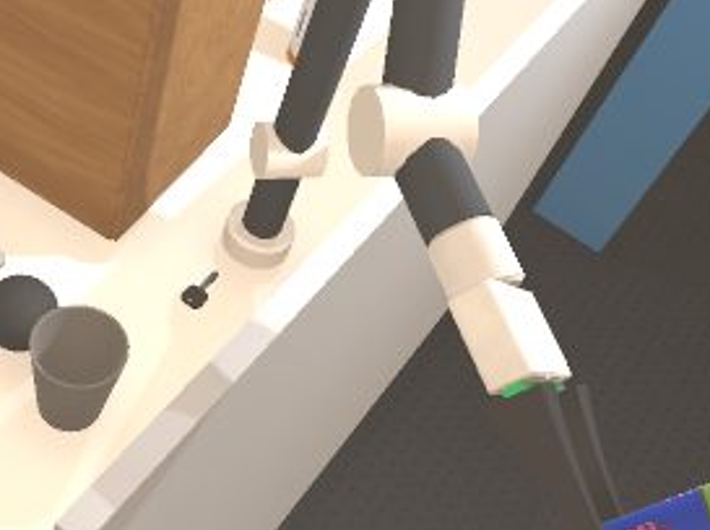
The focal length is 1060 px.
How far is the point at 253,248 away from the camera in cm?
106.4

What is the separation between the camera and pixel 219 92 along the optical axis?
110.2 centimetres

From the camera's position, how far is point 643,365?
2262 mm

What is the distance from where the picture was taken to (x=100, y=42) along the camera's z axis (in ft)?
2.899

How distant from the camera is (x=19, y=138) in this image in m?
1.020

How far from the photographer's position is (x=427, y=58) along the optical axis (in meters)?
0.625

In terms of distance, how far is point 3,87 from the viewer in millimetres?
980

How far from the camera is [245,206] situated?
1.093 m

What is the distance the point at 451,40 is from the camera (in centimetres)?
63.2
